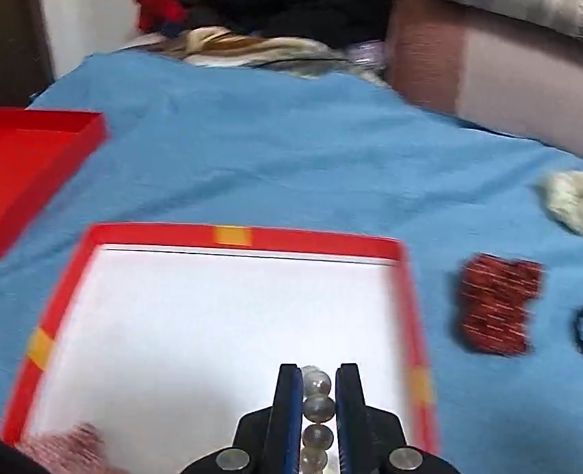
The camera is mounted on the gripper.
Can you tell how much farther the camera is from pixel (98, 87) than from pixel (308, 191), in cm? The depth gap between pixel (308, 191) and the farther pixel (98, 87) is 11.9 cm.
What's the depth to pixel (345, 144), in cm? In this image, the depth of pixel (345, 144) is roughly 47.2 cm.
Between pixel (159, 55) and pixel (122, 42), which is at greater depth? Of pixel (159, 55) and pixel (122, 42), the more remote from the camera is pixel (122, 42).
I'm checking: pixel (549, 462) further than 50 cm from the camera? True or false? False.
